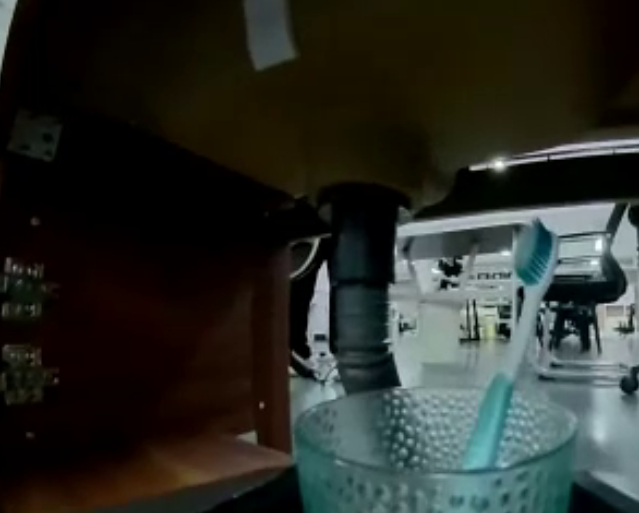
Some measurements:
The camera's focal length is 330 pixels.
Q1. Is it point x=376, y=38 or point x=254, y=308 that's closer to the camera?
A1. point x=376, y=38

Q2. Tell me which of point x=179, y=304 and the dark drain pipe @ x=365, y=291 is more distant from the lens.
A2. point x=179, y=304

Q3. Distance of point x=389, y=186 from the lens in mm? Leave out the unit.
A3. 186

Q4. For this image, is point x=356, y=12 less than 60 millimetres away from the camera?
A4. No

